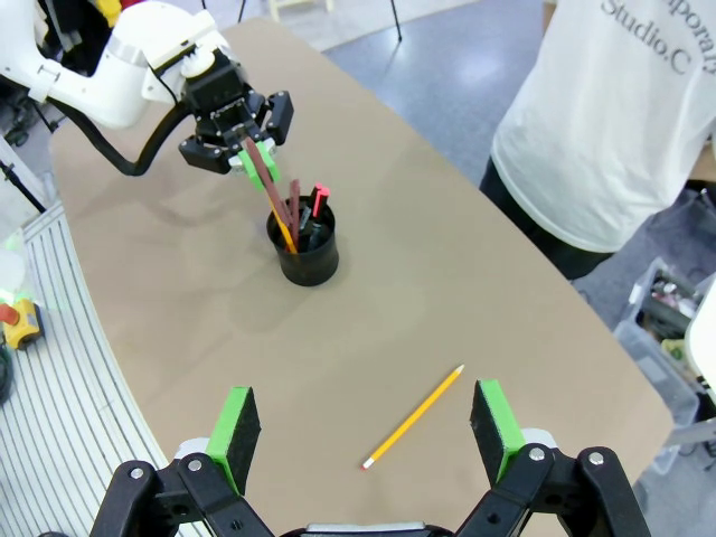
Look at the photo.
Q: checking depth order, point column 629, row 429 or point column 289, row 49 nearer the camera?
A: point column 629, row 429
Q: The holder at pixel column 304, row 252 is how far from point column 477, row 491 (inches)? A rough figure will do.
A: 15
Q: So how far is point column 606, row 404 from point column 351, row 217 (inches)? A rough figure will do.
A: 18
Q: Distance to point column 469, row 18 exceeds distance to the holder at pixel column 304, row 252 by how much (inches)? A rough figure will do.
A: 76
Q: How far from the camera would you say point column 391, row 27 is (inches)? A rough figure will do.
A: 92
